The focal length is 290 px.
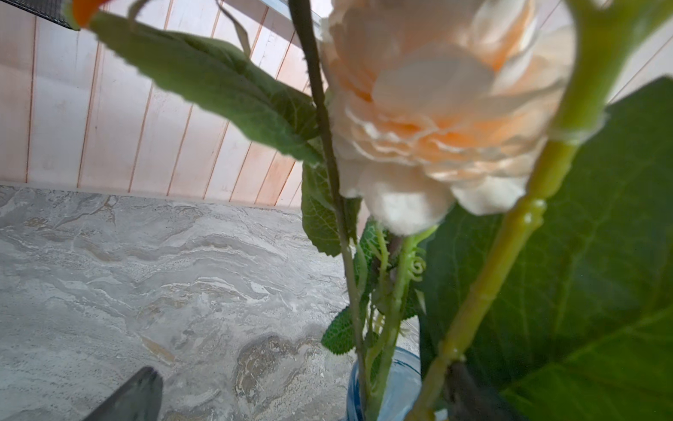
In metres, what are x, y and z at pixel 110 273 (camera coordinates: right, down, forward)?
(-0.303, 0.079, 0.351)

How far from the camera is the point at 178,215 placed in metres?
0.503

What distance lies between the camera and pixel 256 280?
1.618ft

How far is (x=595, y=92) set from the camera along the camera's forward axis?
6.1 cm

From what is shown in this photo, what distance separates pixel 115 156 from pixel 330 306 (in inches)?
18.30

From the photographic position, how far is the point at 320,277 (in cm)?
60.8

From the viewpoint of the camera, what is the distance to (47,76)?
0.351 metres

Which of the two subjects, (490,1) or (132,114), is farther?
(132,114)

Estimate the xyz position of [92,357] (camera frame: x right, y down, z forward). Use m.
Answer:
(-0.259, 0.146, 0.275)

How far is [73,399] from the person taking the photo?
24.3 cm

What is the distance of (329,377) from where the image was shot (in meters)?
0.434

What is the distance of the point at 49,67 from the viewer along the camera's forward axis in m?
0.348

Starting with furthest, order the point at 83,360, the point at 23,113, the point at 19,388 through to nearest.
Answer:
1. the point at 23,113
2. the point at 83,360
3. the point at 19,388

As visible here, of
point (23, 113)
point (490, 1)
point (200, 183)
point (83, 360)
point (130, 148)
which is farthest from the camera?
point (200, 183)

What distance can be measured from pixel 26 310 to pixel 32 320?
0.046 ft

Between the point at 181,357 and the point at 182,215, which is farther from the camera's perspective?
the point at 182,215

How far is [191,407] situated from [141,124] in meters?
0.415

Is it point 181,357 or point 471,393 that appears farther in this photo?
point 181,357

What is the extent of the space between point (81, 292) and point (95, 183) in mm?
234

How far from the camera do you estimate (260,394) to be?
35.4 centimetres

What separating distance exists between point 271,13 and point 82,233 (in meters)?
0.445

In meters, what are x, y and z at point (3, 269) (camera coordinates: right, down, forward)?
(-0.378, 0.062, 0.282)

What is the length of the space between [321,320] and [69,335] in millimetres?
357
